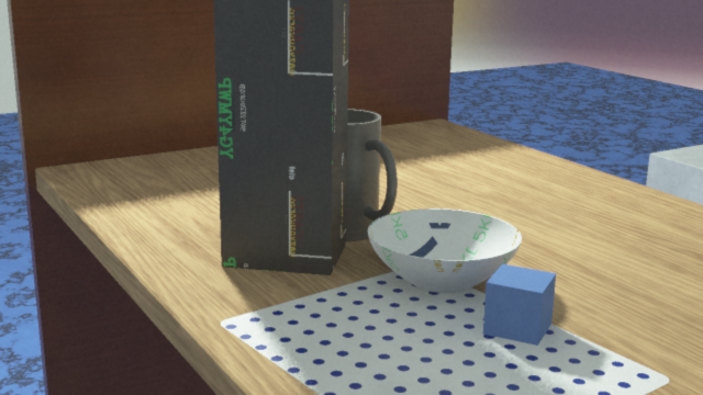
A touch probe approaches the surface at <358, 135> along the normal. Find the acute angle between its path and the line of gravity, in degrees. 90
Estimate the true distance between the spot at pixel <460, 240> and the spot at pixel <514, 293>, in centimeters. 16
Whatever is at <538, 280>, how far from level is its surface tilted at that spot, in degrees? 0
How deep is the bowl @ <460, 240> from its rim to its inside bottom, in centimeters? 4
